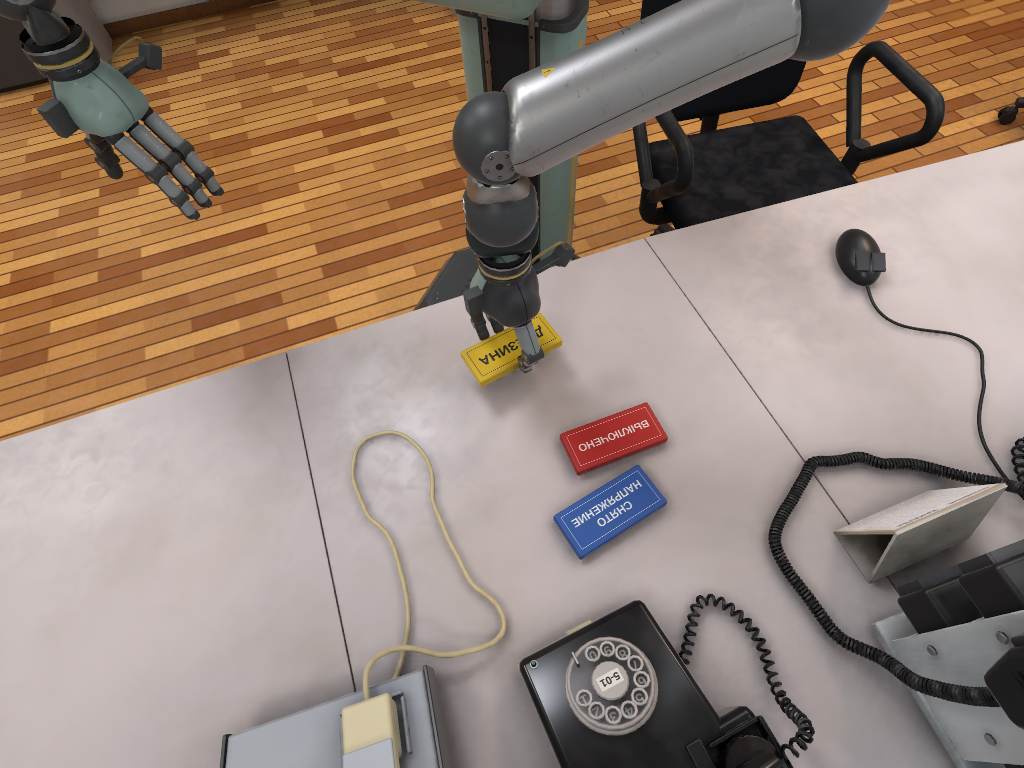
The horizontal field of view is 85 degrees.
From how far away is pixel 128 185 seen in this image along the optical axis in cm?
222.9

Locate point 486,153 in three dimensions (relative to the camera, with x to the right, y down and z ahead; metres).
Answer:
(-0.021, -0.190, 0.461)

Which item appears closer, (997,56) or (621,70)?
(621,70)

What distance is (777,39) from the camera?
42.7 cm

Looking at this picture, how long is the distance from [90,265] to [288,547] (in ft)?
6.282

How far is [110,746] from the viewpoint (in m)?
0.586

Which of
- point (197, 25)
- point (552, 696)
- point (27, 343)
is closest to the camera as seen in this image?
point (552, 696)

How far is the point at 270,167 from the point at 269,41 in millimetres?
987

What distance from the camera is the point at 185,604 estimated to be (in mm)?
657

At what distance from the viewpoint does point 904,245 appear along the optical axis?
897 millimetres

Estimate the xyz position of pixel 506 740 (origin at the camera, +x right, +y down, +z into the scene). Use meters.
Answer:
(-0.006, 0.366, 0.573)

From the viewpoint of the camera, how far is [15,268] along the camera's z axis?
2.014 metres

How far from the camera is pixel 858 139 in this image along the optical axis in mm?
1404

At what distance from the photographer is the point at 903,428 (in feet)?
2.406

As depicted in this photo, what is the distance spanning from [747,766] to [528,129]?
0.547m

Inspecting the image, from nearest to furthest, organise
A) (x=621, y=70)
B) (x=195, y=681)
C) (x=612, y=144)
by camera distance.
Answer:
(x=621, y=70)
(x=195, y=681)
(x=612, y=144)

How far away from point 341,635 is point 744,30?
2.280 feet

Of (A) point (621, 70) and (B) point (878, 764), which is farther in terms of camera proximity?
(B) point (878, 764)

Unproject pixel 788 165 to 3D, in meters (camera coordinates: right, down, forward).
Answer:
(0.690, -0.545, 1.394)

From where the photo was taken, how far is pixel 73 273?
1.989m

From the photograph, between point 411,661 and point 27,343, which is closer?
point 411,661

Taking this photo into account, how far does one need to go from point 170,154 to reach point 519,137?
1.497 feet

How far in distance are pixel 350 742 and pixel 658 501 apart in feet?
1.348
